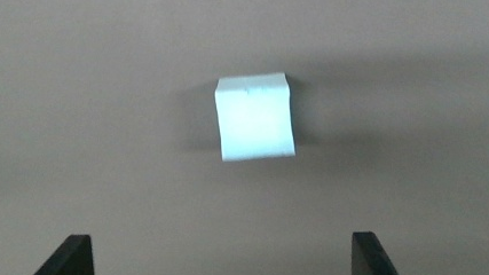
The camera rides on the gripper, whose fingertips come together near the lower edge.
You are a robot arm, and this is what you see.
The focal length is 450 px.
From where the picture was taken, the light blue block is about 0.358 m away.
Measured sideways from the fingers, the position of the light blue block is 0.010 m to the right.
Viewed through the wrist-mounted camera, the light blue block is displaced vertically from the gripper's boresight by 0.038 m up.
